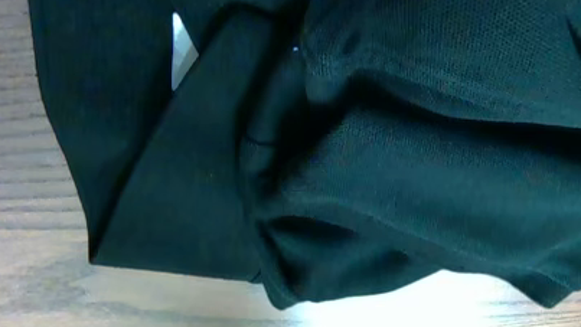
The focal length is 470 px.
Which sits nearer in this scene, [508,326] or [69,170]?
[69,170]

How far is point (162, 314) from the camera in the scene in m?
0.24

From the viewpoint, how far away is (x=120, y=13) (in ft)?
0.49

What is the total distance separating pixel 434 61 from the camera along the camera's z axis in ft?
0.39

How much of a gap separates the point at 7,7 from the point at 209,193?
8.1 centimetres

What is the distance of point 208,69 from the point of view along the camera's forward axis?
0.15 m

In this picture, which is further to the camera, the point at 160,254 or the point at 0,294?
the point at 0,294

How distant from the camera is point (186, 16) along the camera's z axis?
0.15 metres

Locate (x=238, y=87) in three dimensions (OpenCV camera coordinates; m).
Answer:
(-0.016, -0.024, 0.154)

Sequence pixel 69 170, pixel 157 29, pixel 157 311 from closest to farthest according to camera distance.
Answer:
pixel 157 29 < pixel 69 170 < pixel 157 311

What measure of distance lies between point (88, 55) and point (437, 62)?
108 millimetres

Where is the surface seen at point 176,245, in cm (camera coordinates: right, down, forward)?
(-4.4, 3.3, 19.0)

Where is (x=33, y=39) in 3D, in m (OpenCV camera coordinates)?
(-0.077, -0.037, 0.157)

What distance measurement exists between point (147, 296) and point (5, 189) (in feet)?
0.25

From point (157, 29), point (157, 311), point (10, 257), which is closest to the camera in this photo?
point (157, 29)

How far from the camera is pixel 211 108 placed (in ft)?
0.52

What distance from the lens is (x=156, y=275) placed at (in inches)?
8.65

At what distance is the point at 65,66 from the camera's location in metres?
0.16

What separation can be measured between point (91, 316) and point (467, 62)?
210 mm

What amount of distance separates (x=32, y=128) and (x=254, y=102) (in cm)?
8.1

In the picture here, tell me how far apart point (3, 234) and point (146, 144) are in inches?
3.28

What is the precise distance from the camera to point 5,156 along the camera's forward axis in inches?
7.20

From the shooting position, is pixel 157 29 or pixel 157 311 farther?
pixel 157 311
